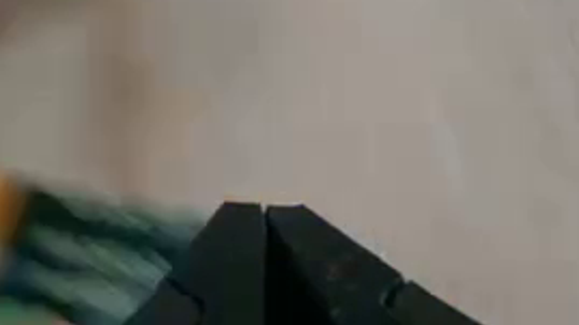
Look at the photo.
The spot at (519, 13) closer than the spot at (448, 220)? no
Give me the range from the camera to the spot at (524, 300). 4.8 inches
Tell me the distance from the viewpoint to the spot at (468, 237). 5.0 inches
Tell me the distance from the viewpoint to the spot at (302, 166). 5.2 inches
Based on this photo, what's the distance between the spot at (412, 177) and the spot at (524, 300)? 1.1 inches
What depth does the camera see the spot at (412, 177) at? 5.2 inches
